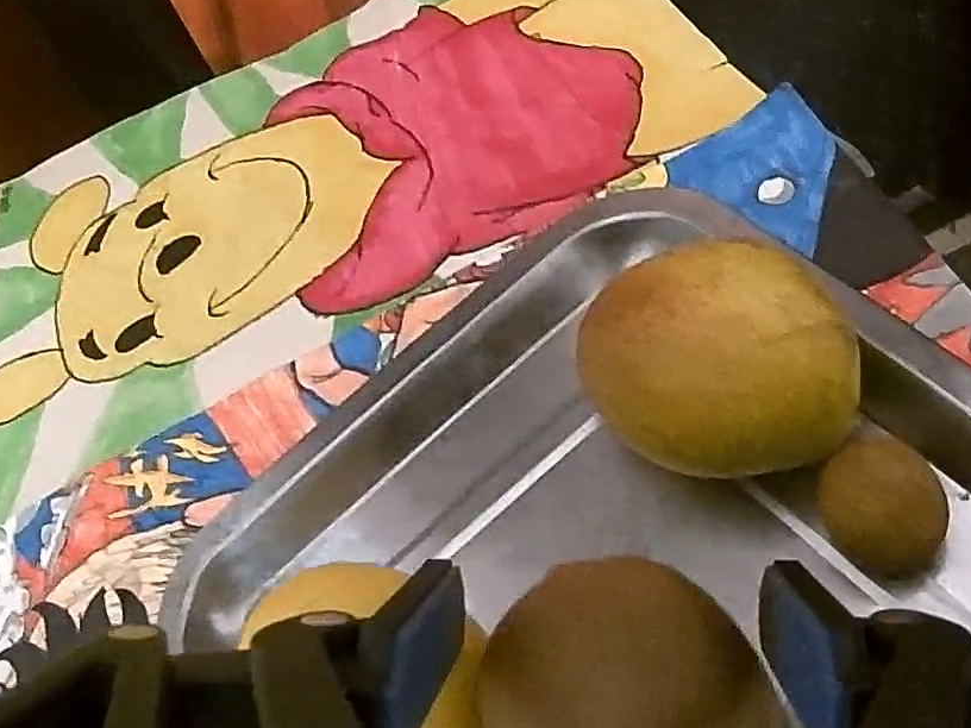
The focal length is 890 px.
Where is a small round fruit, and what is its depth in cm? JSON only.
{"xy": [877, 493], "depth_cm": 17.2}
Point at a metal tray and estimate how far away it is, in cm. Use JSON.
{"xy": [474, 450], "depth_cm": 23.5}
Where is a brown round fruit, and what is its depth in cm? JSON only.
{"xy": [626, 696], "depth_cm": 13.5}
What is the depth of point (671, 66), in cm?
34.2
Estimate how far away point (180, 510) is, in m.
0.25
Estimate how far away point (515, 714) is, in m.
0.14
